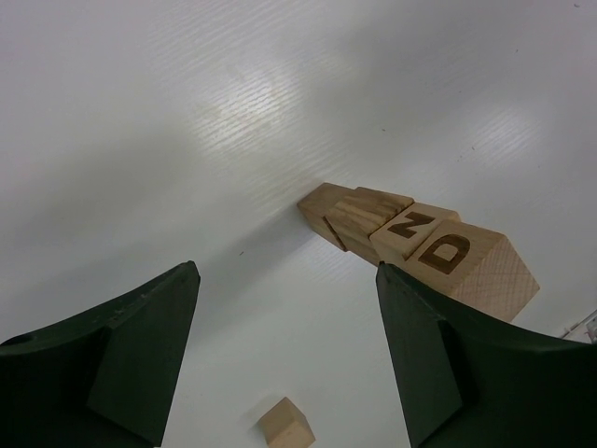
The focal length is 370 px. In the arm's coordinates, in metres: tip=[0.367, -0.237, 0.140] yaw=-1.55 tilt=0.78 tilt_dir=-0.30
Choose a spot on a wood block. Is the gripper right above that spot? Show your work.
Wood block: pixel (467, 261)
Going straight down, the gripper lands at: (241, 226)
Error right in the picture ≈ 0.052 m
Error up in the picture ≈ 0.009 m (as if seen from straight overhead; perspective puts the point's pixel below the landing spot)
Picture right, in the arm's axes = (cos(yaw), sin(yaw)) = (cos(-1.55), sin(-1.55)) = (0.021, -1.000)
Picture up, in the arm's axes = (-sin(yaw), cos(yaw)) = (1.000, 0.021)
Move = error right · picture right + error up · picture up = 0.052 · (0.021, -1.000) + 0.009 · (1.000, 0.021) = (0.010, -0.052) m
Target = tip + move = (0.367, -0.237) + (0.010, -0.052) = (0.377, -0.289) m
Length of the move = √(0.010² + (-0.052)²) = 0.053 m
Lined up (within 0.02 m)? 0.053 ≥ 0.02, so no
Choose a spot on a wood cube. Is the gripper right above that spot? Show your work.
Wood cube: pixel (364, 210)
Going straight down, the gripper lands at: (241, 226)
Error right in the picture ≈ 0.051 m
Error up in the picture ≈ 0.019 m
Picture right, in the arm's axes = (cos(yaw), sin(yaw)) = (cos(-1.55), sin(-1.55)) = (0.021, -1.000)
Picture up, in the arm's axes = (-sin(yaw), cos(yaw)) = (1.000, 0.021)
Move = error right · picture right + error up · picture up = 0.051 · (0.021, -1.000) + 0.019 · (1.000, 0.021) = (0.020, -0.051) m
Target = tip + move = (0.367, -0.237) + (0.020, -0.051) = (0.387, -0.288) m
Length of the move = √(0.020² + (-0.051)²) = 0.055 m
Lined up (within 0.02 m)? 0.055 ≥ 0.02, so no
